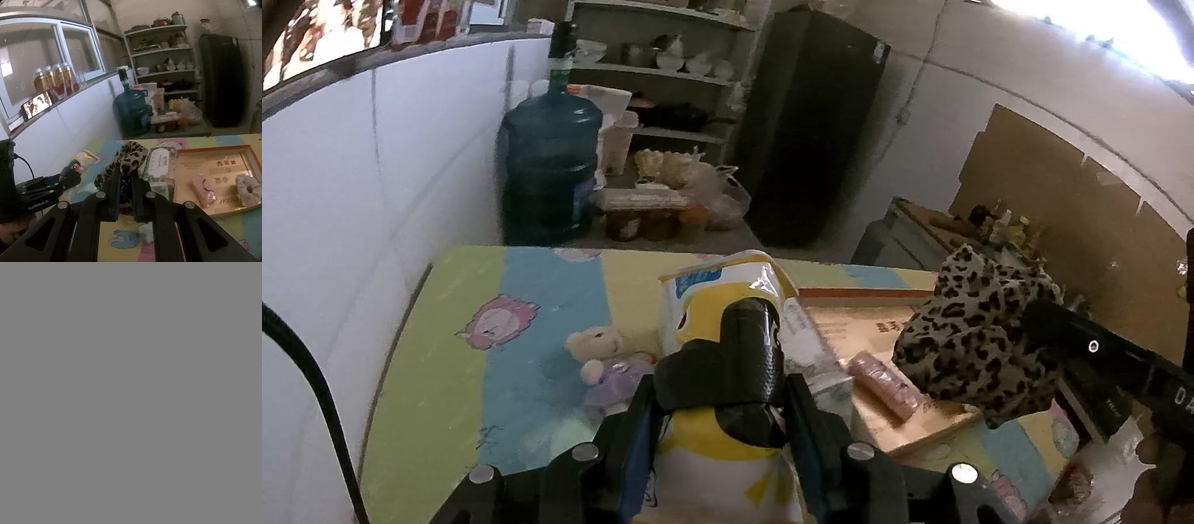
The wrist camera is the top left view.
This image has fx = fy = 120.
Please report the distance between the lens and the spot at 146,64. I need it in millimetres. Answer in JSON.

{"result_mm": 1929}

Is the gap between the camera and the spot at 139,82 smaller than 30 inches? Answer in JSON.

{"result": false}

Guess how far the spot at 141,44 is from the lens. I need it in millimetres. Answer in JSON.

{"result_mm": 1755}

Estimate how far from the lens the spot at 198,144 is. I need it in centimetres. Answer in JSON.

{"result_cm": 42.3}

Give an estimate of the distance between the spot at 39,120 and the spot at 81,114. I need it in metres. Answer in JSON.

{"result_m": 0.278}

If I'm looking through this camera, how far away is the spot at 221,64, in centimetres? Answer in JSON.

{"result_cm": 119.5}

